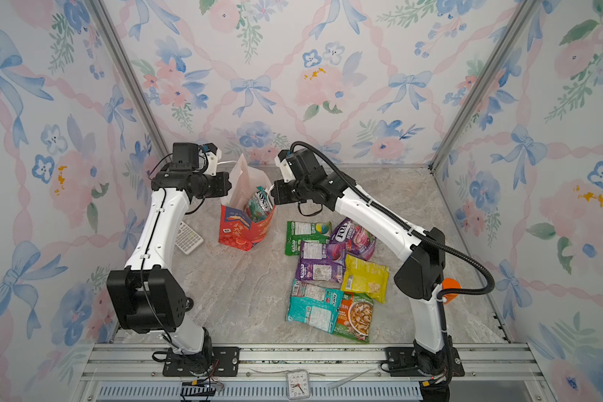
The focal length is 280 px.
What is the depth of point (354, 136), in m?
1.16
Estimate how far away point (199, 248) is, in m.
0.97
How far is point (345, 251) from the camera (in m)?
0.94
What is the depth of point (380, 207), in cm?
56.0
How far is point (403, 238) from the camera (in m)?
0.52
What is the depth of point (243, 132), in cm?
113.7
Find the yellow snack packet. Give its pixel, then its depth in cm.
(358, 272), 88.5 cm
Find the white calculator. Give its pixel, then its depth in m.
(188, 239), 0.980 m
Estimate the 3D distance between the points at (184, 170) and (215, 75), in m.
0.48
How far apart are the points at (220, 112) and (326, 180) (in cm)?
63.8
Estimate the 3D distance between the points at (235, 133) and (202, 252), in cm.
49.7
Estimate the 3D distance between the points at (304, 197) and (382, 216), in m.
0.21
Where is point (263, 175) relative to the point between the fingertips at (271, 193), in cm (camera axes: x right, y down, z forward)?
-2.5, -5.4, 1.4
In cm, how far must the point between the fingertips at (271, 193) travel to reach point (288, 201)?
10.5
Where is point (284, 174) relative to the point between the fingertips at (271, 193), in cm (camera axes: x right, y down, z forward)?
4.0, -5.1, -8.7
